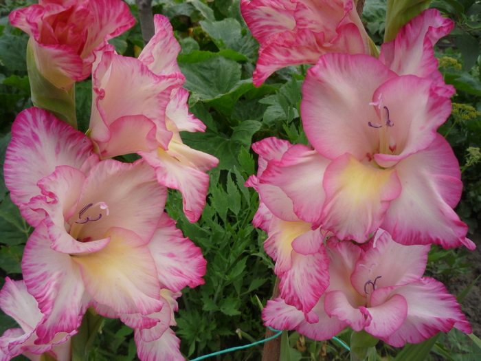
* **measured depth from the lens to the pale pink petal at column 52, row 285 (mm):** 330
